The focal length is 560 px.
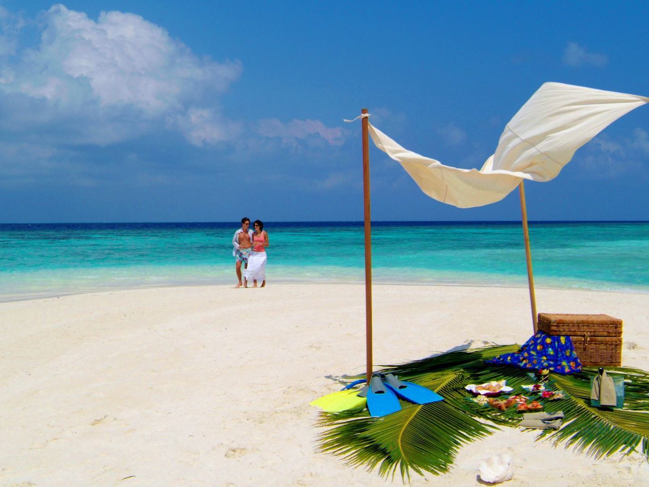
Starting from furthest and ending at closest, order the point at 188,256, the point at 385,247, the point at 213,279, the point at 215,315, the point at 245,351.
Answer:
the point at 385,247
the point at 188,256
the point at 213,279
the point at 215,315
the point at 245,351

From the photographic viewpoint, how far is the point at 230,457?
3.32 m

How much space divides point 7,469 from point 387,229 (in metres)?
67.2

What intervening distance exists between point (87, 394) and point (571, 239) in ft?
131

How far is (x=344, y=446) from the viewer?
3.39m

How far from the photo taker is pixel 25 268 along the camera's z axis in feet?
58.9

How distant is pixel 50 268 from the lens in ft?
59.1

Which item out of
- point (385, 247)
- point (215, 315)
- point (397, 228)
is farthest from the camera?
point (397, 228)

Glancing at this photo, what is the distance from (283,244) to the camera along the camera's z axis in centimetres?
3433

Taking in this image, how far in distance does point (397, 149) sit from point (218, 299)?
5.94 meters

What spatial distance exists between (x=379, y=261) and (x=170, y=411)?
1797 cm

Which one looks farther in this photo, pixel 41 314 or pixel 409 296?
pixel 409 296

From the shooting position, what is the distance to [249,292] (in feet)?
34.9

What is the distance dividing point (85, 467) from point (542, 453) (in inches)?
104

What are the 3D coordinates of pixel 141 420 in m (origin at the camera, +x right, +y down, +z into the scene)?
(-1.30, 1.26, 3.91)

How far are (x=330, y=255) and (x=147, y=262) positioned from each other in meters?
8.14

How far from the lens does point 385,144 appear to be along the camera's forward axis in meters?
4.24

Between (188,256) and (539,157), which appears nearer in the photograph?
(539,157)

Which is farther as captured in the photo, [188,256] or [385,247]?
[385,247]

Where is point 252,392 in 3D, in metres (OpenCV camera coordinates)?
(-0.58, 1.20, 4.46)

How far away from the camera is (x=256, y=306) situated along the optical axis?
8.55m

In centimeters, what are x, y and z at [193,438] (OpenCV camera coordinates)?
(-85, 126, 358)

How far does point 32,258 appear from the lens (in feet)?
71.6
